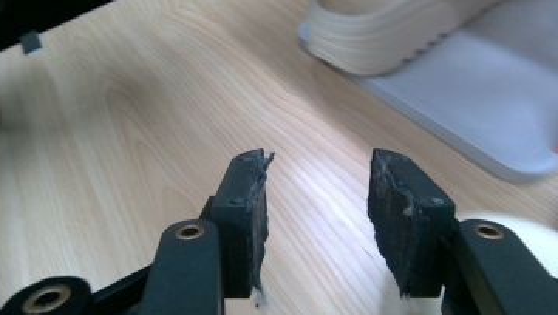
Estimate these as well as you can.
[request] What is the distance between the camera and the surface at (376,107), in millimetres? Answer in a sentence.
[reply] The surface at (376,107) sits 264 mm from the camera.
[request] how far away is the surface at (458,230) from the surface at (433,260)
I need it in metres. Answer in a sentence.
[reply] The 3D distance between the surface at (433,260) and the surface at (458,230) comes to 0.009 m.
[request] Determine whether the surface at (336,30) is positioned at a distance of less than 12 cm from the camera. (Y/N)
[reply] N
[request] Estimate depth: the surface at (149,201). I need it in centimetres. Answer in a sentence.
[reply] From the lens, the surface at (149,201) is about 24.9 cm away.
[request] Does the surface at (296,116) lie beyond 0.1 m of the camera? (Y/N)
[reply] Y
